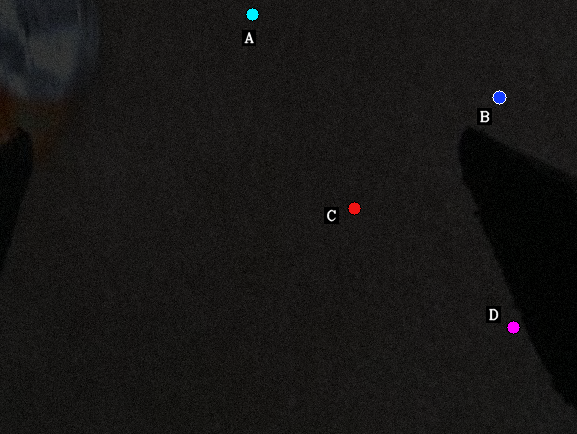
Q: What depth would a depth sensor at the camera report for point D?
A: 27.7 cm
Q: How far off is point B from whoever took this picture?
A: 28.4 cm
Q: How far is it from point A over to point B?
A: 13.0 cm
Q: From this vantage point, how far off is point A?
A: 27.0 cm
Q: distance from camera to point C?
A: 27.2 cm
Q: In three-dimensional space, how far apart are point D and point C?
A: 8.6 cm
